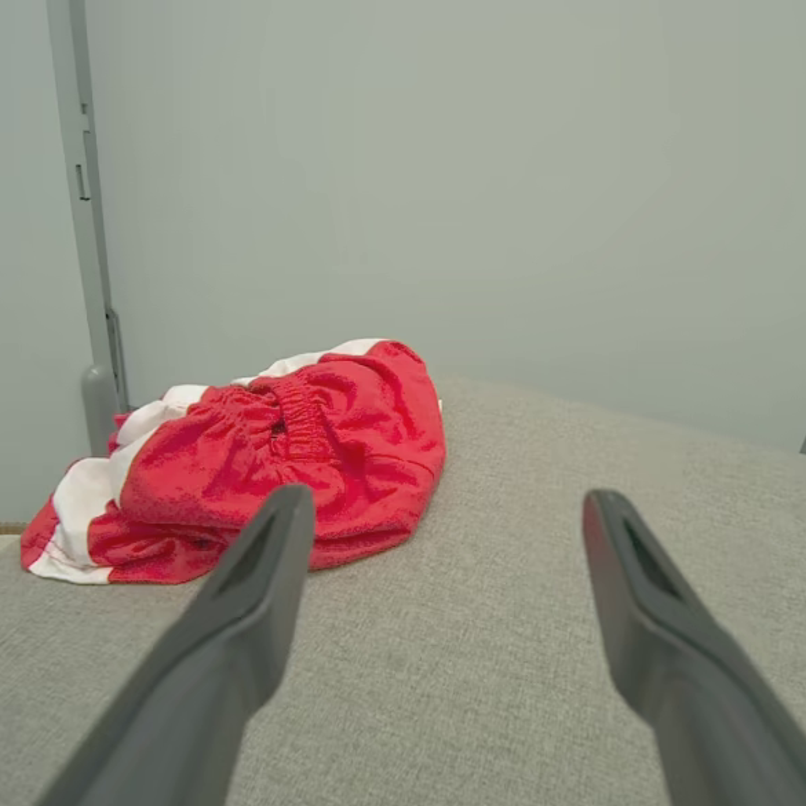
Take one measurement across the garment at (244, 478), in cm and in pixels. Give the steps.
Actual span ≈ 22.9 cm
Edge pixels: (22, 536), (441, 428)
Apparent span = √((441 − 22)² + (536 − 428)²) = 433 px
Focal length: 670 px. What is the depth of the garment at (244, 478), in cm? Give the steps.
Depth = focal length × actual span ÷ apparent span = 670 × 22.9 ÷ 433 = 35.4 cm
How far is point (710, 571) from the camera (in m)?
0.334
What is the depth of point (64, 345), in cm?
72.3
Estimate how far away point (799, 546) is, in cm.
36.1
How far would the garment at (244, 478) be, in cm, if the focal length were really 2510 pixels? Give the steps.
Depth = focal length × actual span ÷ apparent span = 2510 × 22.9 ÷ 433 = 132.7 cm
